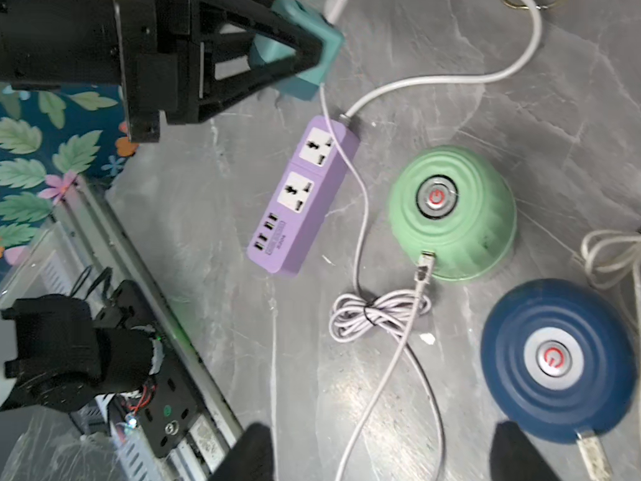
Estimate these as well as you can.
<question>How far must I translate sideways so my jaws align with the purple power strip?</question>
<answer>Left: 83 millimeters</answer>
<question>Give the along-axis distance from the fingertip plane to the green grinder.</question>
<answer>~183 millimeters</answer>
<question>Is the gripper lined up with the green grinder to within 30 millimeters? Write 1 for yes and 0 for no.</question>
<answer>0</answer>
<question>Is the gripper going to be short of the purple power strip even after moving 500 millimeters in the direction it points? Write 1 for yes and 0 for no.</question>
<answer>0</answer>
